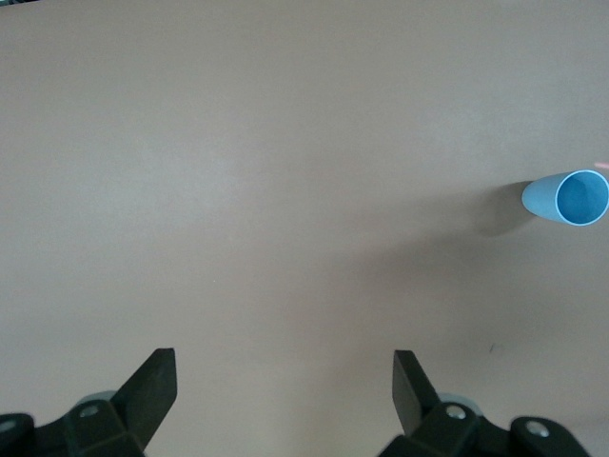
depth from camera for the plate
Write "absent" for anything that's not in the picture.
absent
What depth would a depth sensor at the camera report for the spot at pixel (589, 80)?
59.3 centimeters
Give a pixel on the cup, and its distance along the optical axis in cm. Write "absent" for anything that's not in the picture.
(569, 199), 57.4 centimeters
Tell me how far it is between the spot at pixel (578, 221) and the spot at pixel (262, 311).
50.9 centimeters
